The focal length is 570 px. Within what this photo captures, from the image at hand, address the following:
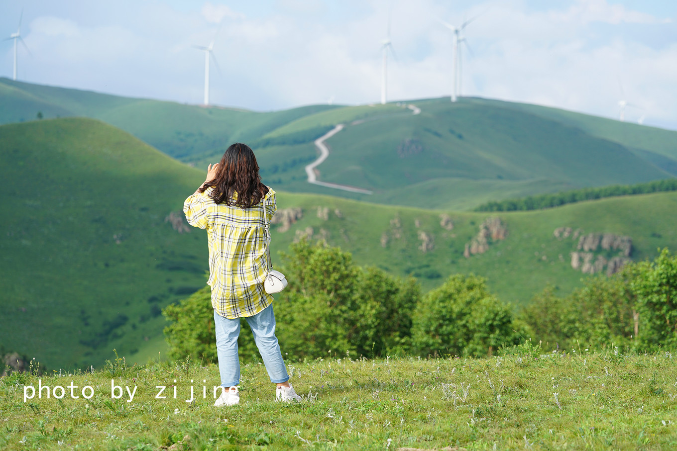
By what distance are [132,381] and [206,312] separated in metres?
37.5

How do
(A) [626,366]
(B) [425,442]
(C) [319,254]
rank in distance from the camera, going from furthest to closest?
(C) [319,254] > (A) [626,366] > (B) [425,442]

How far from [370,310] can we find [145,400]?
160ft

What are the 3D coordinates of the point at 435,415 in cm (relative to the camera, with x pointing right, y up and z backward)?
(120, -235, -700)

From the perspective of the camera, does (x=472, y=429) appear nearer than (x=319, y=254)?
Yes

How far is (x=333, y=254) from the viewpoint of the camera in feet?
193

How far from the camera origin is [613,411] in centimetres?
696

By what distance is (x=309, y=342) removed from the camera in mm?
50844

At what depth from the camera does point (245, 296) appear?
7613 millimetres

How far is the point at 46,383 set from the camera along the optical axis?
945cm

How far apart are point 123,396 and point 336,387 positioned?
3.22 meters

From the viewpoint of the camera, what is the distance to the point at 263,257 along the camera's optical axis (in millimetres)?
7824

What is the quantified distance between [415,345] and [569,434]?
47965mm

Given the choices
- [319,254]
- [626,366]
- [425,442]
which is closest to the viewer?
[425,442]

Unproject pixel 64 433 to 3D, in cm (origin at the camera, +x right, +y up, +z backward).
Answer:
(-314, -239, -648)

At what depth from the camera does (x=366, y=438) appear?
243 inches

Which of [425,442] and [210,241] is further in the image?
[210,241]

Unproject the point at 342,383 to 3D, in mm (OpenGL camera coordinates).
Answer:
(69, -2584, -9242)

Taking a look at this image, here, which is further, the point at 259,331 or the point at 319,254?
the point at 319,254

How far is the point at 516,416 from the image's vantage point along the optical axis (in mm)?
6961

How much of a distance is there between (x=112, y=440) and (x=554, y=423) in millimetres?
4910

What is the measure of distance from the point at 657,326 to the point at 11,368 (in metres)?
40.9

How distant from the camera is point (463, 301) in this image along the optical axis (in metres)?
58.9
